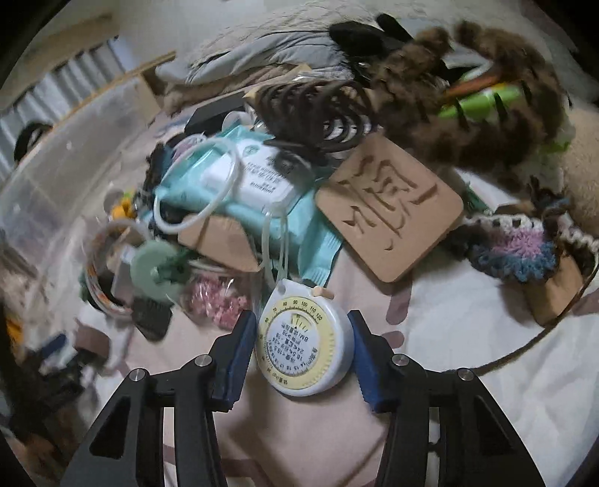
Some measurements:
| camera depth of the point at 374,171 | 4.8 inches |
| the point at 377,405 distance from lens | 2.4 inches |
| the point at 458,320 depth value | 3.7 inches |
| real distance the point at 298,384 to the point at 374,171 | 4.7 inches |
| the point at 298,384 distance from lens | 3.6 inches |
| farther target (the point at 173,268, the point at 345,323) | The point at 173,268 |
